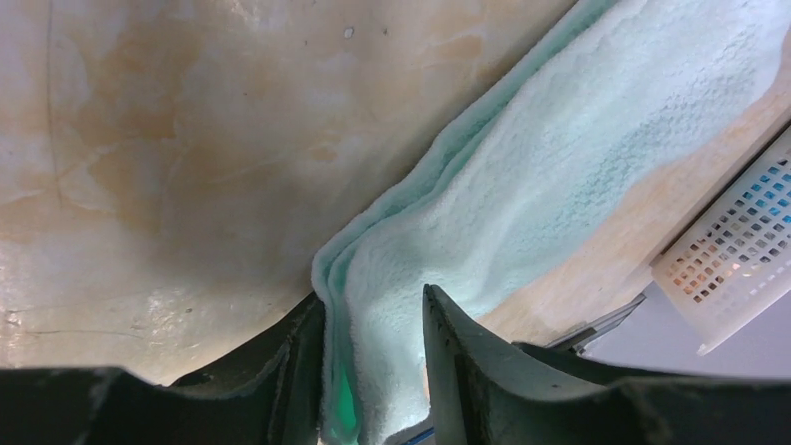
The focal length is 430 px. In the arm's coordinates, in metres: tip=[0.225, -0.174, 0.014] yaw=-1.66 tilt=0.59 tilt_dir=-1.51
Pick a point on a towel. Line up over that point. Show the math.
Towel: at (648, 70)
Where the gripper would land: (374, 295)
Error right in the picture ≈ 0.118 m
Error up in the picture ≈ 0.053 m
Picture right, in the arm's axes = (cos(yaw), sin(yaw)) = (cos(-1.66), sin(-1.66)) = (-0.089, -0.996)
Picture up, in the arm's axes = (-sin(yaw), cos(yaw)) = (0.996, -0.089)
Move = error right × picture right + error up × picture up = 0.118 × (-0.089, -0.996) + 0.053 × (0.996, -0.089) = (0.042, -0.122) m
New position = tip + move = (0.225, -0.174) + (0.042, -0.122) = (0.267, -0.296) m
Distance to move = √(0.042² + (-0.122)²) = 0.129 m
Lined up to begin with (within 0.02 m)? 0.129 ≥ 0.02, so no
